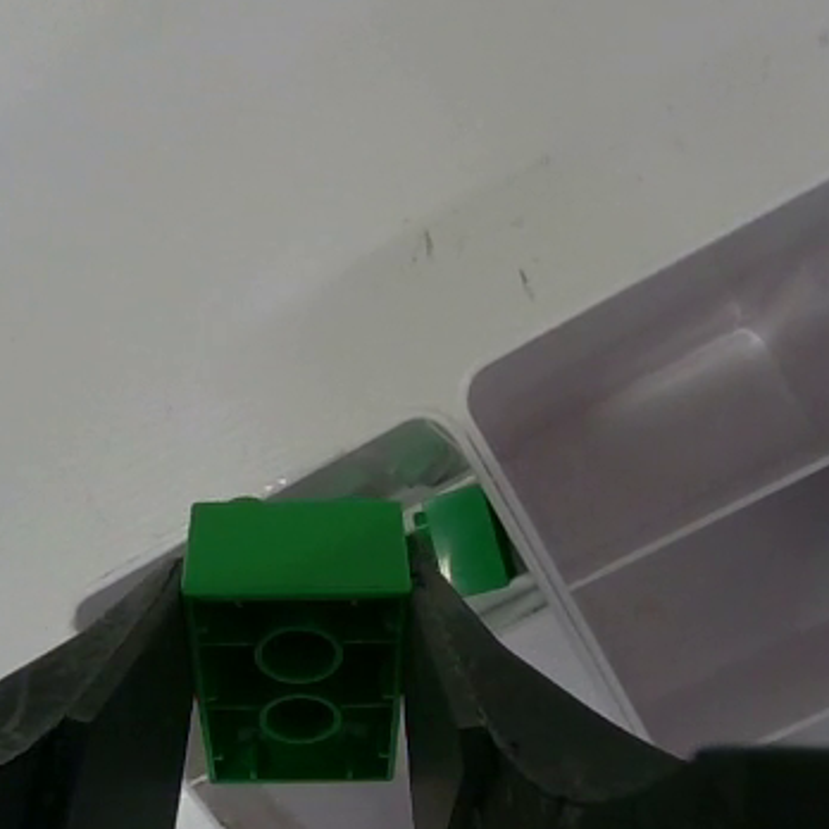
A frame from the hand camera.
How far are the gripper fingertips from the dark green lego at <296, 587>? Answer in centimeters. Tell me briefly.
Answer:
Measured from the fingertips, the dark green lego at <296, 587> is 2.1cm away.
